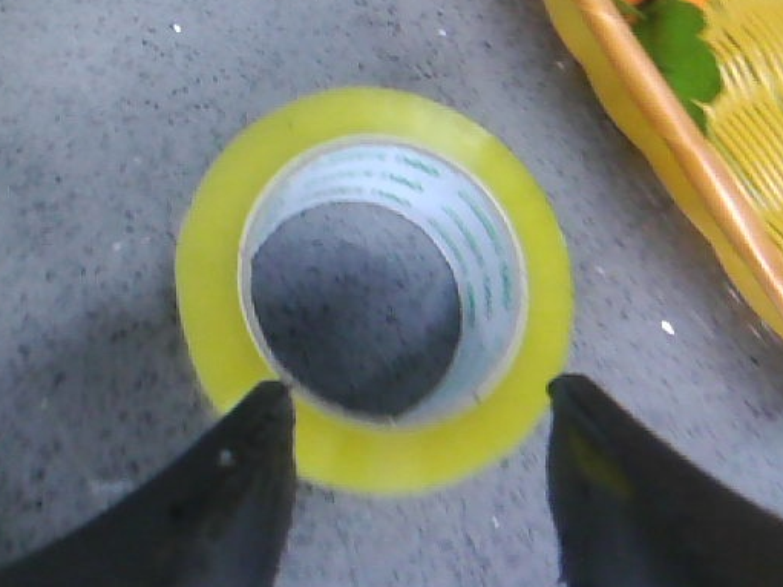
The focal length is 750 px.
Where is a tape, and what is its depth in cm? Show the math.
Location: (388, 149)
Edge pixels: (214, 162), (538, 417)
Size in the image = √((538 - 214)² + (417 - 162)²) = 412 px
True size ≈ 11.1 cm
Depth = focal length · true size / size in the image = 750 · 11.1 / 412 = 20.2 cm
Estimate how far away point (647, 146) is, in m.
0.25
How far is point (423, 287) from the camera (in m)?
0.26
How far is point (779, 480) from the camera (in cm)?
27.6
